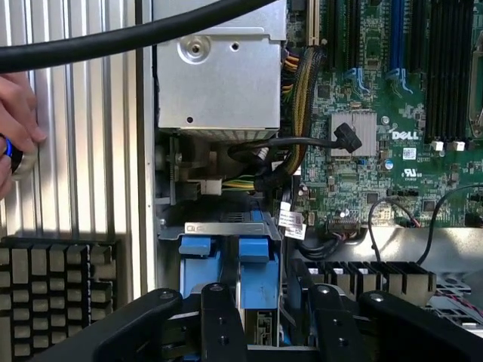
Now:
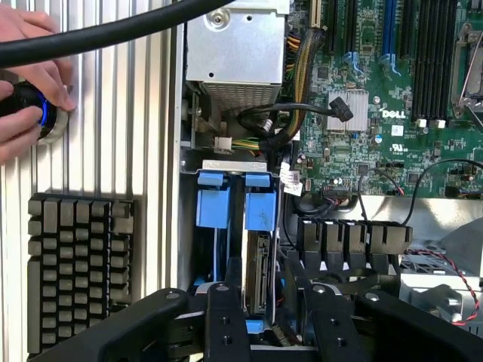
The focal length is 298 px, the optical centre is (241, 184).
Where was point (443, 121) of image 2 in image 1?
[462, 143]
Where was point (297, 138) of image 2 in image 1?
[298, 172]
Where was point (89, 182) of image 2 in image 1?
[65, 220]
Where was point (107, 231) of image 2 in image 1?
[86, 279]
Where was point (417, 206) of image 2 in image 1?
[434, 237]
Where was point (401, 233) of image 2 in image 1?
[424, 282]
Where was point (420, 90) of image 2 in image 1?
[434, 108]
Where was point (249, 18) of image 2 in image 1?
[235, 46]
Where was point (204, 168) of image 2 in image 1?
[187, 232]
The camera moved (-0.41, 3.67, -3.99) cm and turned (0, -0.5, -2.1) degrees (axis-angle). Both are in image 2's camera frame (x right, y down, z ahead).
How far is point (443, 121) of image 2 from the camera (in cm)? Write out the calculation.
In image 1: (462, 143)
Lens distortion: small
Without the rotation = (462, 143) rotated by (0, 0.5, 2.1) degrees = (467, 151)
Parallax in y = 151 − 121 = 30 px
Pixels from centre = 151 − 184 = -33 px
Depth = (focal length × move down − pixels from centre × move ahead) ÷ parallax = (298 × 3.67 − (-33) × (-3.99)) ÷ 30 = (1093.66 − 131.67) ÷ 30 = 961.99 ÷ 30 = 32.1 cm
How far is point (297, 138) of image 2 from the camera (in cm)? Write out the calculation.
In image 1: (298, 172)
Lens distortion: small
Without the rotation = (298, 172) rotated by (0, 0.5, 2.1) degrees = (301, 174)
Parallax in y = 174 − 138 = 36 px
Pixels from centre = 174 − 184 = -10 px
Depth = (focal length × move down − pixels from centre × move ahead) ÷ parallax = (298 × 3.67 − (-10) × (-3.99)) ÷ 36 = (1093.66 − 39.9) ÷ 36 = 1053.76 ÷ 36 = 29.3 cm
